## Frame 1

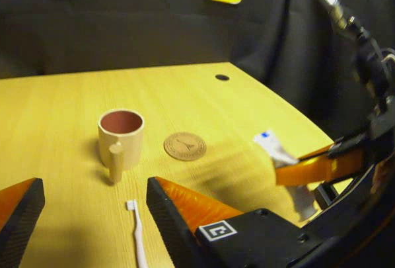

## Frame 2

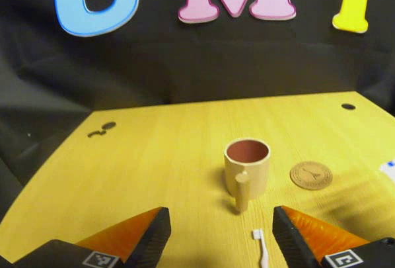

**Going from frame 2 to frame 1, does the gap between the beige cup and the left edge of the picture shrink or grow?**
shrink

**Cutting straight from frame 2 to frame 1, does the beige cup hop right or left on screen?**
left

